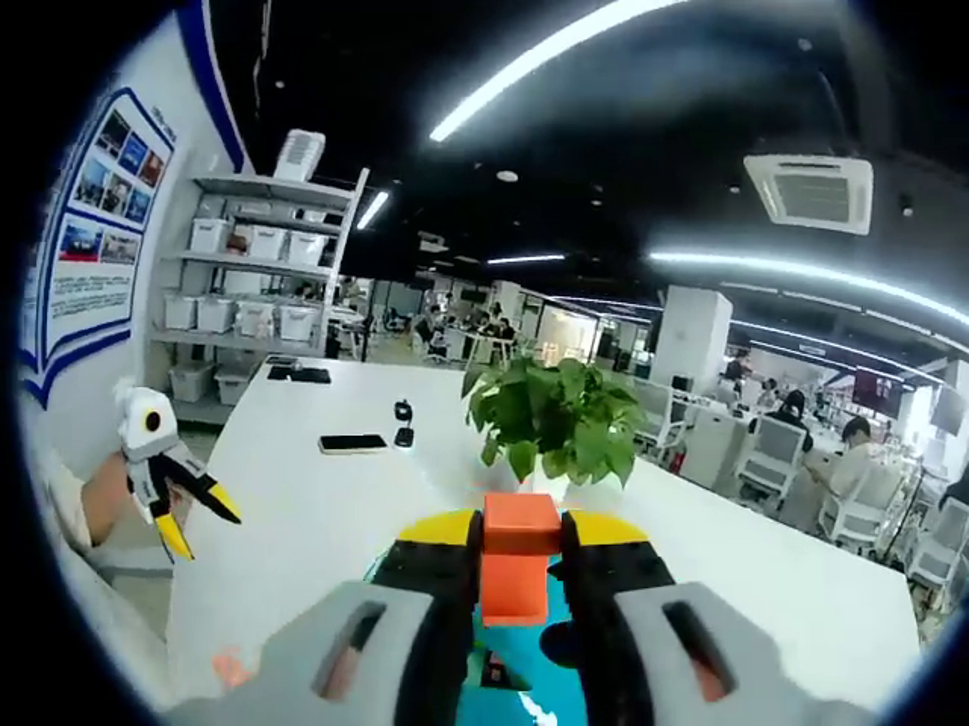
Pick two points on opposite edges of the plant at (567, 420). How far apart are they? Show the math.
True span ~ 33.9 cm
Endpoints: (466, 413), (638, 426)
Apparent span = sqrt((638 - 466)**2 + (426 - 413)**2) = 172 px
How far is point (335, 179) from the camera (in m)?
3.203
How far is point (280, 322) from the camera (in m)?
1.848
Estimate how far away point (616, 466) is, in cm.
52.0
